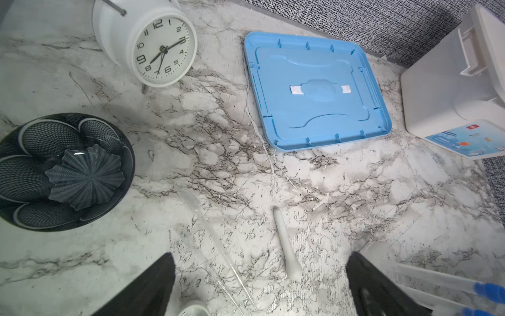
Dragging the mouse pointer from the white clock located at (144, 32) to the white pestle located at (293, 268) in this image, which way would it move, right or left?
Right
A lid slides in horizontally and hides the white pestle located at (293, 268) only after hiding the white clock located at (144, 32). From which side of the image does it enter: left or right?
Left
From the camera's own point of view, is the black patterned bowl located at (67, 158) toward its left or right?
Left
